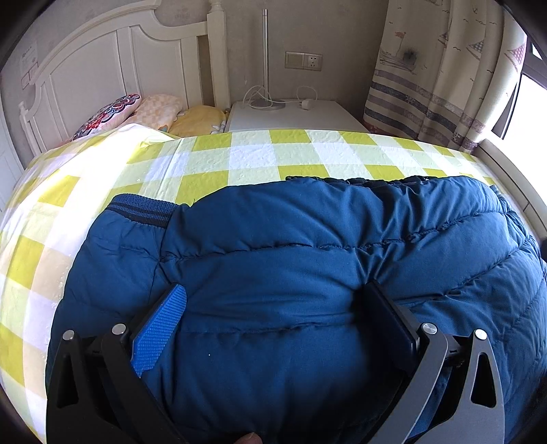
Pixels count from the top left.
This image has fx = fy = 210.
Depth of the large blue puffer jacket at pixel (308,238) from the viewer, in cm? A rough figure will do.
Maybe 12 cm.
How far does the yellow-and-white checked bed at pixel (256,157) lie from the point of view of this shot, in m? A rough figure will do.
0.25 m.
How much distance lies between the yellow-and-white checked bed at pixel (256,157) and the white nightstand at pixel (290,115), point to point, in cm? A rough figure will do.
Around 57 cm, point to point.
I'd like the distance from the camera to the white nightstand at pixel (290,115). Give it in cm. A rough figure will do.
71 cm or so.
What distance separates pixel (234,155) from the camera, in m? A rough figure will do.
0.25 m.
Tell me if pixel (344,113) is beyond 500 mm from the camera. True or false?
true
